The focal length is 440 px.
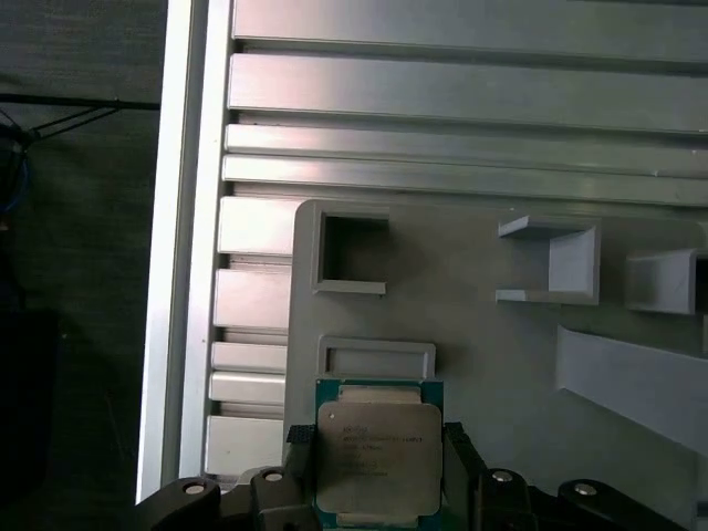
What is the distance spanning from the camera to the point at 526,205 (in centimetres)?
24.0

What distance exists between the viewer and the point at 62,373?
1076 mm

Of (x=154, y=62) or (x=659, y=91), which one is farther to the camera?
(x=154, y=62)

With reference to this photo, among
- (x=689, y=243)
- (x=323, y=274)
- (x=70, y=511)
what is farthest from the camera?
(x=70, y=511)

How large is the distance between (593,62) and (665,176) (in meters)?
0.075

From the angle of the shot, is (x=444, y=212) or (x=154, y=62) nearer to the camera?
(x=444, y=212)

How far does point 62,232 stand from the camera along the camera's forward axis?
3.601 ft

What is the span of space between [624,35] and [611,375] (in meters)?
0.188

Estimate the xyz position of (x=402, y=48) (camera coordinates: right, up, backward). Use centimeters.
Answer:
(2.8, 12.3, -24.2)

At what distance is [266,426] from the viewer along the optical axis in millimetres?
236

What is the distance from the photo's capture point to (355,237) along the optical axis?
23.2 cm

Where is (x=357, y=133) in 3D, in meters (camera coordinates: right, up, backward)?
(0.003, 0.075, -0.241)

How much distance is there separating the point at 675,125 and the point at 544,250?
0.339ft

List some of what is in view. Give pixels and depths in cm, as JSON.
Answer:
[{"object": "cpu", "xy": [375, 456], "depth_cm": 14.7}]

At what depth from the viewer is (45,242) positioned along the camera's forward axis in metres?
1.097

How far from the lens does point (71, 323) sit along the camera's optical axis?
3.555ft

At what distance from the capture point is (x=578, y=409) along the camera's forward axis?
228 mm

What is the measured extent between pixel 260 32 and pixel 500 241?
175 millimetres
